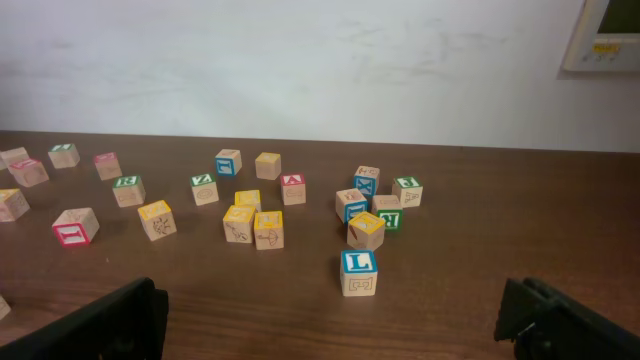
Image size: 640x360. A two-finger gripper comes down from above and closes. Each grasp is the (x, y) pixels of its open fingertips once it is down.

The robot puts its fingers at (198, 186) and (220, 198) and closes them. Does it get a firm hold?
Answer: Yes

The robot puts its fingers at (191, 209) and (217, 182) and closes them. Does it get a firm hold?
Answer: Yes

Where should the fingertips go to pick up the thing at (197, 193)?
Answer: [[189, 193], [221, 196]]

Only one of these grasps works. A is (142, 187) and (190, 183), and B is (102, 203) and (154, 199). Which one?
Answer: B

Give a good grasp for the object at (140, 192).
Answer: [[104, 198], [158, 197]]

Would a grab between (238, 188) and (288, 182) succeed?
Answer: No

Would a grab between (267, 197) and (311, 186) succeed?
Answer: Yes

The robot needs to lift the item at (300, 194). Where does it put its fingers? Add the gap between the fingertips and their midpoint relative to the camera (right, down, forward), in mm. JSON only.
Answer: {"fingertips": [[271, 196], [313, 192]], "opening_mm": 58, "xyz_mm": [-33, 21, 450]}

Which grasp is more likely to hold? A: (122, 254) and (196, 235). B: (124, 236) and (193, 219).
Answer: B

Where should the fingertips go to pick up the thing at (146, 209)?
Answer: [[122, 237], [194, 217]]

